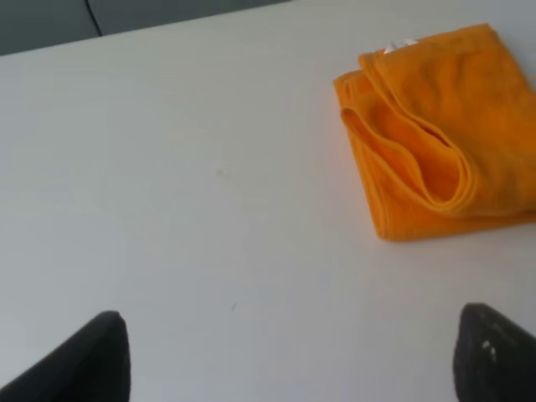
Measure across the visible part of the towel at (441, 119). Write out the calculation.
Physical span ≈ 19.3 cm
Edges: (422, 39), (468, 231)
Span in the image = √((468 − 422)² + (231 − 39)²) = 197 px
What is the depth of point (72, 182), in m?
0.47
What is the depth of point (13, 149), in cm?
48.7
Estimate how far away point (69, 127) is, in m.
0.50
